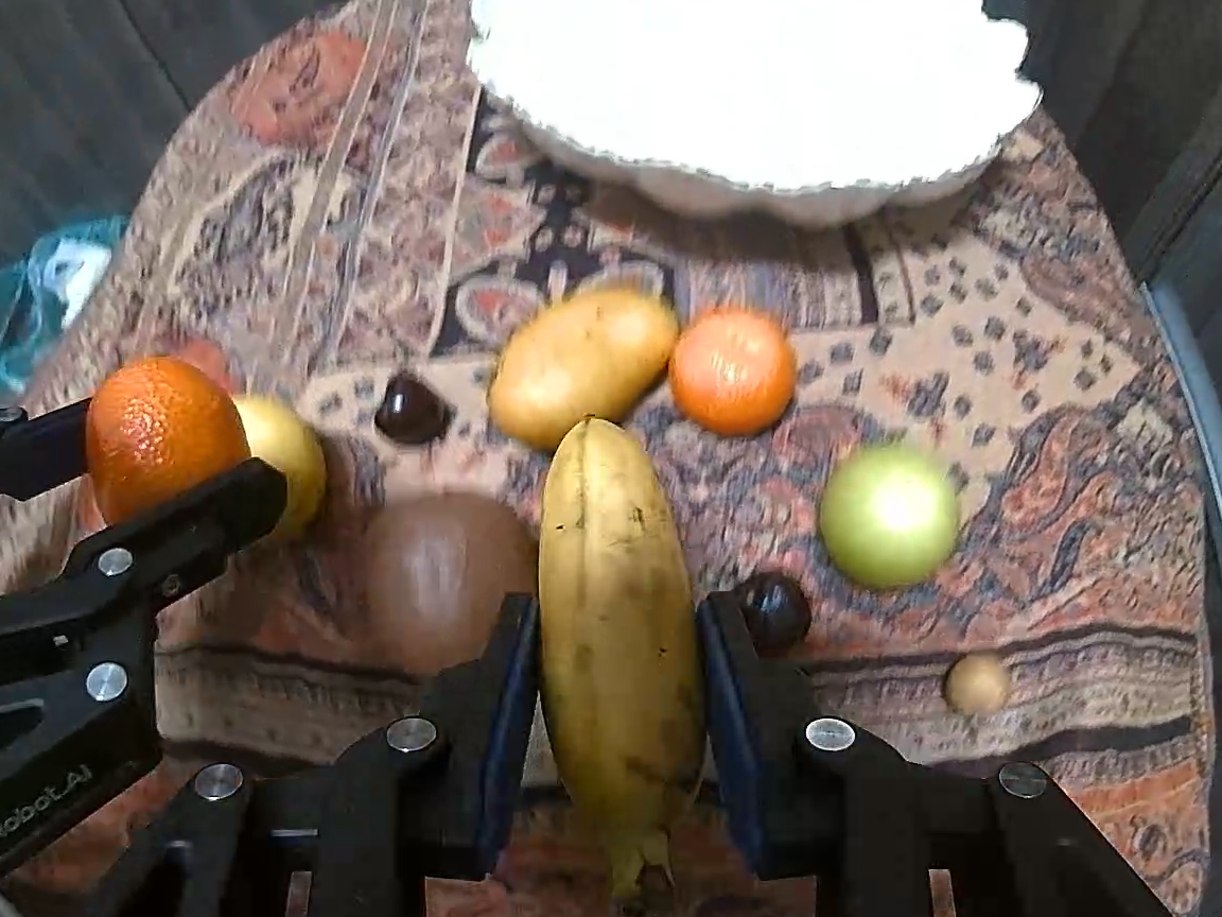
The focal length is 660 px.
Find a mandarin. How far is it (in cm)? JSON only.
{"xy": [734, 362], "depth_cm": 23.0}
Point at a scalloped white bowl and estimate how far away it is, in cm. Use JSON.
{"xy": [716, 59], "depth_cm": 31.6}
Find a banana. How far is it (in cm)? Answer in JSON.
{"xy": [622, 673], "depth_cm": 10.1}
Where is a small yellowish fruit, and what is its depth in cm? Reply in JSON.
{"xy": [280, 438], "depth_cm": 21.8}
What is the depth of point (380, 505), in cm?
25.3
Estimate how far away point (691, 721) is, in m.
0.103
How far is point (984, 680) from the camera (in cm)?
19.4
